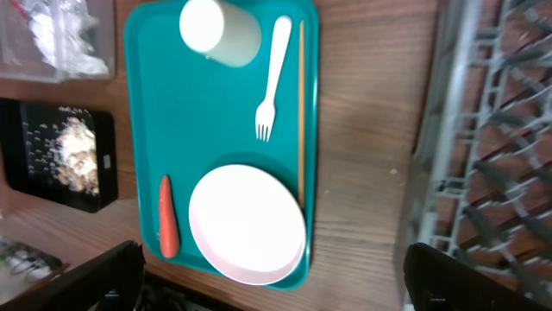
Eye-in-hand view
Q1. So how far away from us is the spot at (401, 184) in this picture?
A. 20.1 cm
B. 34.1 cm
A1. B

Q2. Looking at this photo, what's the depth of the spot at (280, 282)?
A. 79.2 cm
B. 150.4 cm
C. 22.0 cm
D. 41.7 cm
A2. D

Q3. Tell me the distance from the camera to the spot at (423, 40).
A. 30.4 cm
B. 89.0 cm
C. 152.4 cm
D. 52.0 cm
A3. A

Q4. So how far is the spot at (401, 184) from the spot at (90, 265)?
A. 16.1 cm
B. 33.7 cm
A4. B

Q5. Pick the nearer of the spot at (479, 132) and the spot at (90, 265).
A. the spot at (90, 265)
B. the spot at (479, 132)
A5. A

Q6. How far away does the spot at (261, 192) sit from the point where this was shot?
A. 84.5 cm
B. 40.2 cm
A6. B

